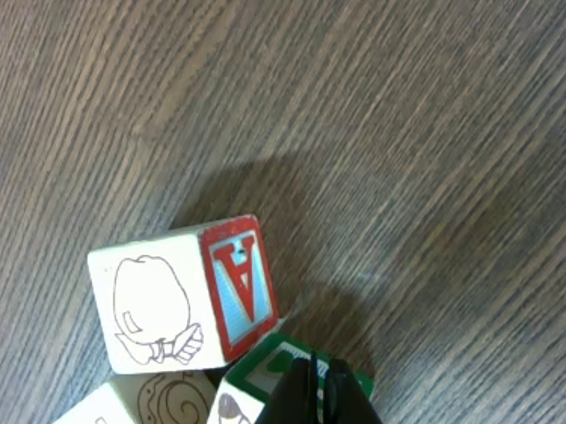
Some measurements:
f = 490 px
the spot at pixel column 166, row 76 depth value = 135 mm
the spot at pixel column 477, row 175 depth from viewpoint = 107 mm
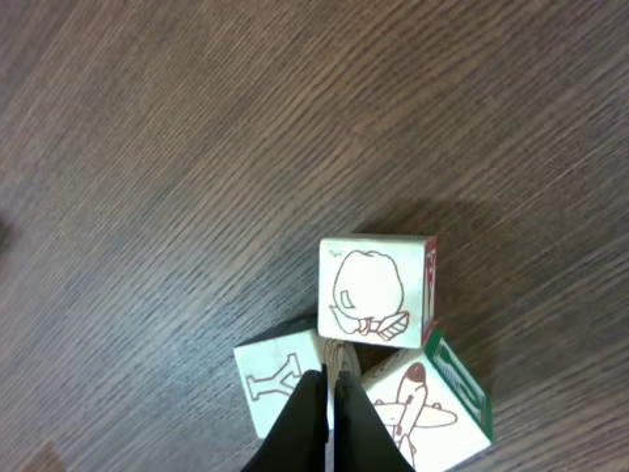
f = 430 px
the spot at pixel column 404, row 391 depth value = 117 mm
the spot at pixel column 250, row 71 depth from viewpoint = 163 mm
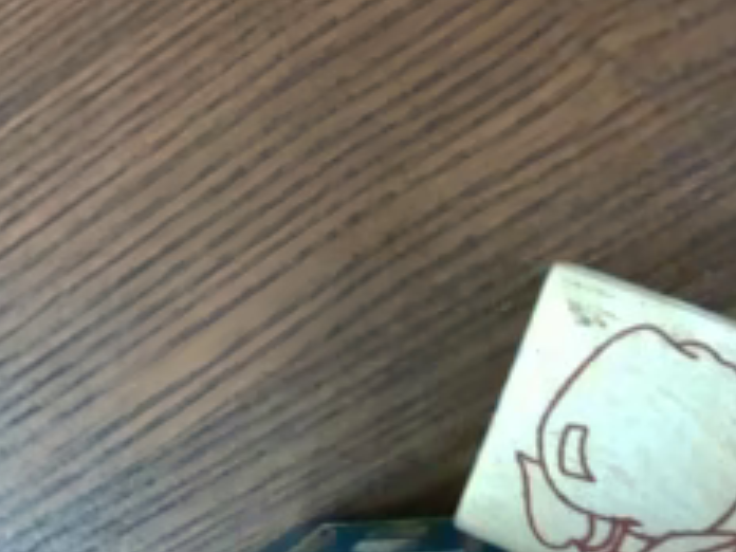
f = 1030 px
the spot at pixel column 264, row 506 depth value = 138 mm
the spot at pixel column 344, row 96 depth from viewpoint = 138 mm
